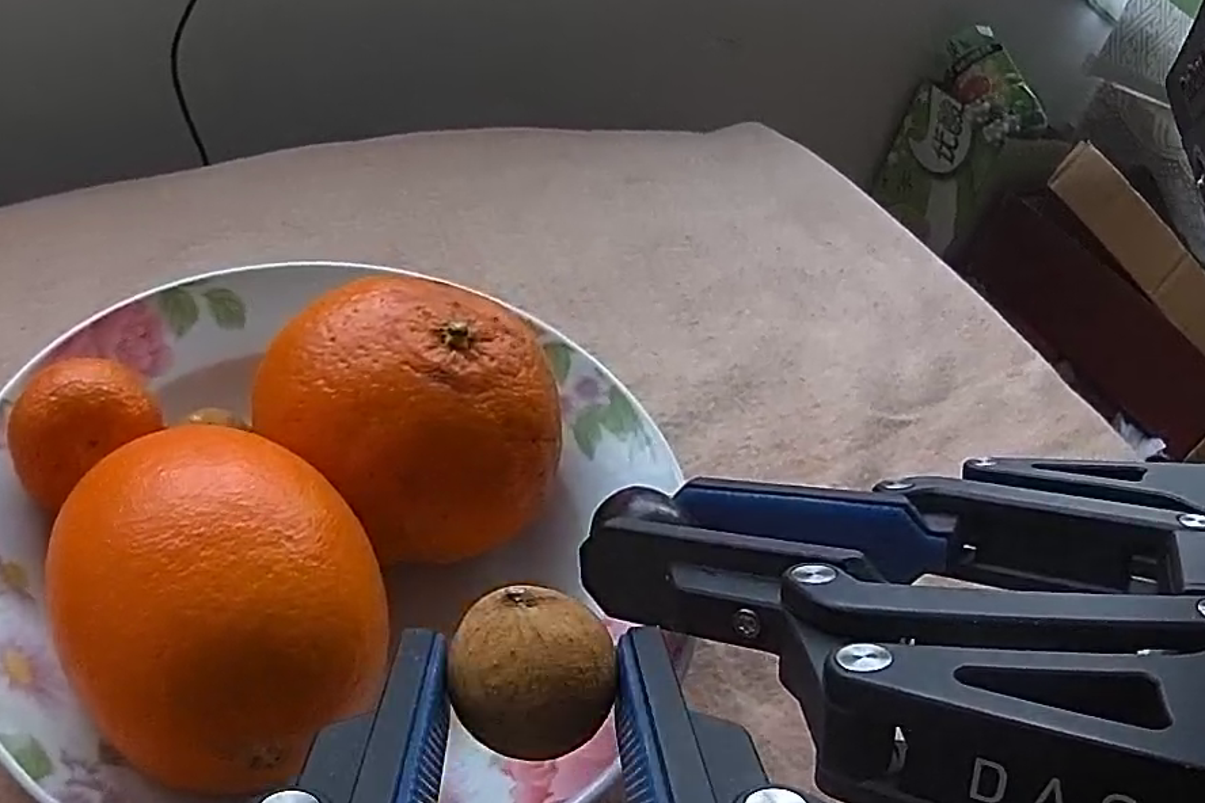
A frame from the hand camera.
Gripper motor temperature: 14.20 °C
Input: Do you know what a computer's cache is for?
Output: A cache keeps frequently used data close at hand so it can be accessed faster.
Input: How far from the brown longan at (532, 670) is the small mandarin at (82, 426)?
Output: about 11.7 centimeters
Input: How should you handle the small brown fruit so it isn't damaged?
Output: Grip it gently, without squeezing hard.
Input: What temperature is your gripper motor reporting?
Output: 14.20 °C
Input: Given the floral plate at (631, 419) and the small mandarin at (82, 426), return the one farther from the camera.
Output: the floral plate
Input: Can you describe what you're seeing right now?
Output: A flower-patterned plate holding orange citrus fruits sits on a pale pinkish cloth, with a small round brown fruit near my gripper's fingers and another black gripper at the right.
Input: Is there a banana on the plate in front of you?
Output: No, there isn't.
